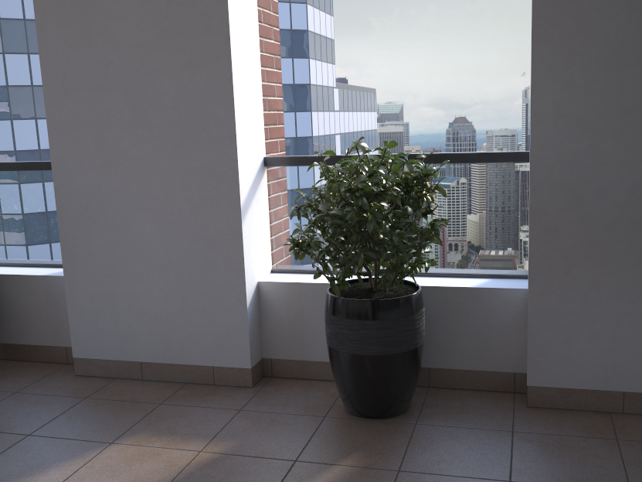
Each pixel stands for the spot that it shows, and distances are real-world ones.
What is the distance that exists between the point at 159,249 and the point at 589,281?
6.54ft

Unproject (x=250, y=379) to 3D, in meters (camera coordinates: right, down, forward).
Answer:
(-0.34, 0.68, 3.36)

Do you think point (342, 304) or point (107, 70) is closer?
point (342, 304)

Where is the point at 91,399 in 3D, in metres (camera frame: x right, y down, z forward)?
(-1.10, 0.76, 3.32)

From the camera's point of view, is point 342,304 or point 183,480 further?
point 342,304

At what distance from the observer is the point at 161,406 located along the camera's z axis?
3.20 m

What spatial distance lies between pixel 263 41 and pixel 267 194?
2.52ft

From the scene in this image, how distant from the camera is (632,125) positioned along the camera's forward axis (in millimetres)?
2663

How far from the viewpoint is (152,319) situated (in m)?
3.46

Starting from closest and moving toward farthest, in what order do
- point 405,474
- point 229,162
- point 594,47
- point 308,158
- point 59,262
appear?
point 405,474 < point 594,47 < point 229,162 < point 308,158 < point 59,262

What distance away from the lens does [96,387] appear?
348 centimetres

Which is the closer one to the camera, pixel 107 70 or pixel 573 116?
pixel 573 116

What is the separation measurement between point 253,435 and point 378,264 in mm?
893

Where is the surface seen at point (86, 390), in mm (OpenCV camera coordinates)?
(-1159, 740, 3447)

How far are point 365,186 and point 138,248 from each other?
1.38 meters

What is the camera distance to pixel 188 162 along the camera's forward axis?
128 inches

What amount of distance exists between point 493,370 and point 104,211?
6.66 feet

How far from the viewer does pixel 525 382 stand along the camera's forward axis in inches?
123

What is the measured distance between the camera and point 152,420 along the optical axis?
3055 mm

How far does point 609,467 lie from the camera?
2445 mm

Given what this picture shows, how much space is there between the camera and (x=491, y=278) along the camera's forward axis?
3.25 m

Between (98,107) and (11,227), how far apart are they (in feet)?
3.77

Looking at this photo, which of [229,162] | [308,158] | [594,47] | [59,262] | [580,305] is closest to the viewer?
[594,47]
